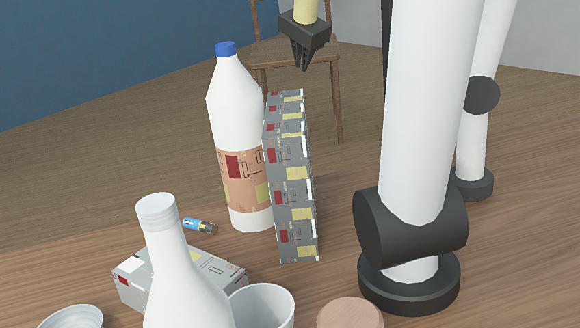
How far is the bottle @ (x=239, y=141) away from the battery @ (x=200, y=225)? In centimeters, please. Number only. 18.3
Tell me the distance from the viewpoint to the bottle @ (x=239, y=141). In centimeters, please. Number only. 77.2
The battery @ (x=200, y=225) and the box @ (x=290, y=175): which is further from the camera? battery
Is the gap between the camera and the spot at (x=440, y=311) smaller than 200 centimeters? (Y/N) Y.
